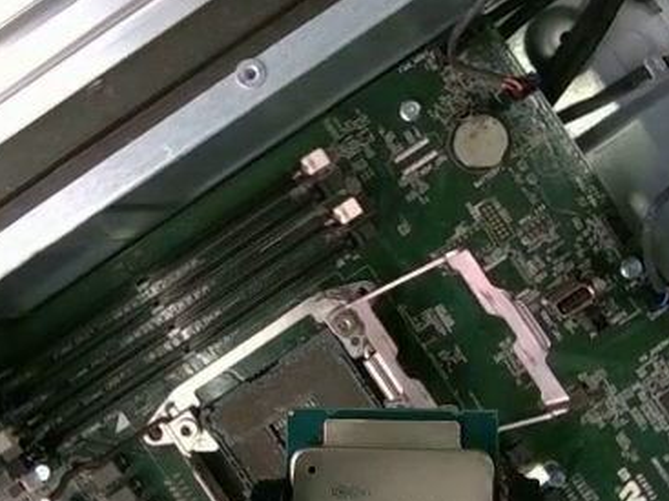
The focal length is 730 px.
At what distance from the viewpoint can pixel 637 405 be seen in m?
0.273

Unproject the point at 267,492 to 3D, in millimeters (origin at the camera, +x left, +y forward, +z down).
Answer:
(14, 150, 49)

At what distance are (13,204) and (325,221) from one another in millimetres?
152

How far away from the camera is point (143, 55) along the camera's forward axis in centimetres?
11.7

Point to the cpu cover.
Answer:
[513,327]

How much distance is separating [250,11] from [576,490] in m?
0.230

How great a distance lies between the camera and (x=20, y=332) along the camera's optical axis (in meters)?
0.272

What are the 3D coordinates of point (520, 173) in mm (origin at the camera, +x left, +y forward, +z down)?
(-69, 267, -29)

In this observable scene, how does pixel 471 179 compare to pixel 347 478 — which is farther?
pixel 471 179

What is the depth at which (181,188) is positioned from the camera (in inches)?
9.15

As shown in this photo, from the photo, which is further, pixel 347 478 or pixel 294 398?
pixel 294 398

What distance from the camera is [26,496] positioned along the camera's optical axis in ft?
0.907

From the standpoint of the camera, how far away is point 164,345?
0.271m

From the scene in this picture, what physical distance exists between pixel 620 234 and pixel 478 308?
0.193 feet

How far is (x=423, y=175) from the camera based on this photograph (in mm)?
267

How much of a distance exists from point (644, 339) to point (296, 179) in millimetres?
143

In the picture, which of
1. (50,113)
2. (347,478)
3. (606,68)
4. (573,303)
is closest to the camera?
(50,113)

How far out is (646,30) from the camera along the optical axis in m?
0.278
